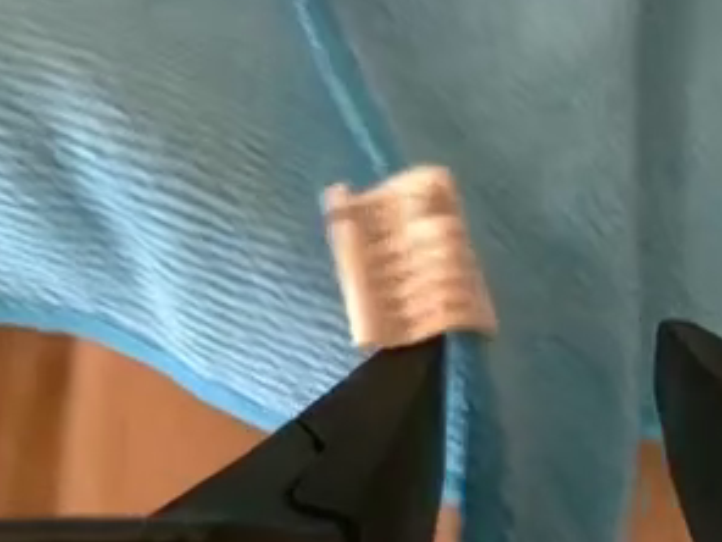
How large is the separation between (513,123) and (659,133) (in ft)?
0.087

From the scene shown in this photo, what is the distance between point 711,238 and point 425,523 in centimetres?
7.1

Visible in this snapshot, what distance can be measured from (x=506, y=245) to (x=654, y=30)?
0.153 ft

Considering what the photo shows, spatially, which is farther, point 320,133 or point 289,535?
point 320,133

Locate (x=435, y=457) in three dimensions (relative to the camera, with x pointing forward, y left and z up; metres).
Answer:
(0.093, -0.009, -0.021)

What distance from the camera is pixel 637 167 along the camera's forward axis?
12.5cm

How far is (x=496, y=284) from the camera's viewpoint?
11.9cm

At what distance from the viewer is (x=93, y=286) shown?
123 mm

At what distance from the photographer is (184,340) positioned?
0.122 m

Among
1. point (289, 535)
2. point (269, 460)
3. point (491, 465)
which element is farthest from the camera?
point (491, 465)

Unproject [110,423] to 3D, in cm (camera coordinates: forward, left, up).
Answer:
(12.6, 3.6, -2.2)

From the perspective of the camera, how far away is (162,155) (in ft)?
0.392

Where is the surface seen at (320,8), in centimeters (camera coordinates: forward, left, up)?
(12.4, 0.6, 4.1)

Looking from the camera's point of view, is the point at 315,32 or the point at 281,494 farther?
the point at 315,32

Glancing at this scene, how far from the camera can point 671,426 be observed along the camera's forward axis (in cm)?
9.4

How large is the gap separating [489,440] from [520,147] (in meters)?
0.045

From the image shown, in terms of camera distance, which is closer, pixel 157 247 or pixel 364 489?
pixel 364 489

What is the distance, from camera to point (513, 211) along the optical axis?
4.70 inches

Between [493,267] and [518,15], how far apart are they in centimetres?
4.0

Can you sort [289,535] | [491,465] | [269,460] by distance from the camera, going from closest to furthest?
[289,535]
[269,460]
[491,465]

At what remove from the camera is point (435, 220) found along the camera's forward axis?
0.374ft

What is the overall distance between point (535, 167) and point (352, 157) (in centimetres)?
2.8

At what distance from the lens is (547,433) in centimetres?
11.8
